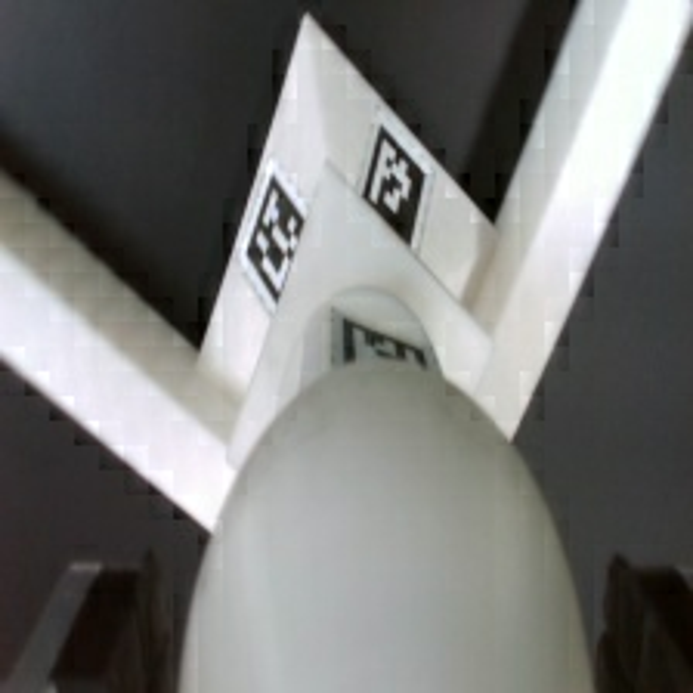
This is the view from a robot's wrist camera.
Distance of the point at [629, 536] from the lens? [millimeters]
230mm, roughly.
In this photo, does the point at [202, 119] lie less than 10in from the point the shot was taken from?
Yes
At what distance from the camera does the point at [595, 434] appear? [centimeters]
Its depth is about 21.8cm.
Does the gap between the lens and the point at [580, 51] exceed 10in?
No
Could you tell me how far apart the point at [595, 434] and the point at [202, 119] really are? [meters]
approx 0.181m
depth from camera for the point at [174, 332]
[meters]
It's roughly 0.192m from the lens.
